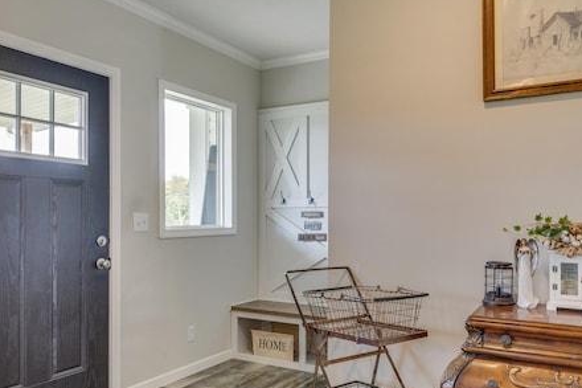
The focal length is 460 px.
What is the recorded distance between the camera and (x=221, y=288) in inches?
155

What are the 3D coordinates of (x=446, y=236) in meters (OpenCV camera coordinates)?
(0.75, 0.20, 2.19)

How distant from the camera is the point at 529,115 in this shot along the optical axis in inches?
80.1

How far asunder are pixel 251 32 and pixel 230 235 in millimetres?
1666

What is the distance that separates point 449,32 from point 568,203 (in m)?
0.97

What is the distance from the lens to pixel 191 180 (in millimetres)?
3852

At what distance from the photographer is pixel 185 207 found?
3755mm

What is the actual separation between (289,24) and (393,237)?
2004 millimetres

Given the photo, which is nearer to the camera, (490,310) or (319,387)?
(490,310)

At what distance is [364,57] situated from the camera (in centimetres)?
247

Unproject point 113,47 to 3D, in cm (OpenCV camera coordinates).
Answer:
(-115, -94, 313)

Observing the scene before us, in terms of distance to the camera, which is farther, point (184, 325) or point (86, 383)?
point (184, 325)

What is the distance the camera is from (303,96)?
4.20 metres

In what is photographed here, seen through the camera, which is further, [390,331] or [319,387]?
[319,387]

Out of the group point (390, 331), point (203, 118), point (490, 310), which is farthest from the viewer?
point (203, 118)

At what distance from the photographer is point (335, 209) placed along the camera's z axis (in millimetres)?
2526

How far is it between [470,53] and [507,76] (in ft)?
0.69

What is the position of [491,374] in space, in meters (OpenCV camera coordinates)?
(0.74, 0.66, 1.63)

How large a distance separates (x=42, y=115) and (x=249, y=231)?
202cm

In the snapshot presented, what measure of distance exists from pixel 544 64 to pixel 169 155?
263 cm

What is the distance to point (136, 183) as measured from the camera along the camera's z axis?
10.6 ft

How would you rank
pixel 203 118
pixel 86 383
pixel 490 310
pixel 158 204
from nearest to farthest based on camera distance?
pixel 490 310
pixel 86 383
pixel 158 204
pixel 203 118

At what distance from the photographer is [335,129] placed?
8.36 feet
